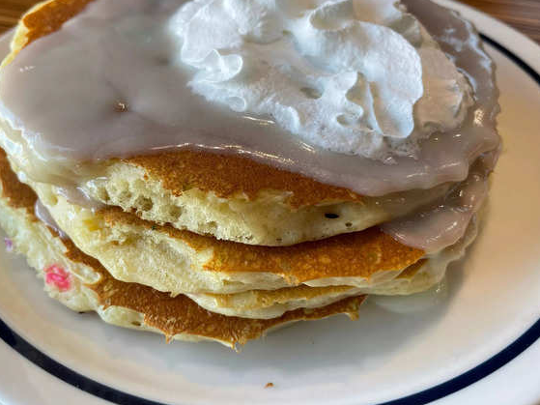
1. What's the z-distance of the bottom pancake located at (108, 290) from the camera (mm)?
Approximately 249 mm
2. How far into the scene is the white whipped cream dollop, counting from the camera (mm)?
Approximately 258 mm
3. What's the length of the vector from the bottom pancake located at (108, 290) to the top pancake located at (213, 176) (mm)?
Approximately 44 mm
4. For this image, determine the depth of the spot at pixel (64, 254). Measure in mm.
Approximately 257 mm
5. How far is the top pancake located at (213, 176) from me, looking through this camera (mm)?
Approximately 234 mm
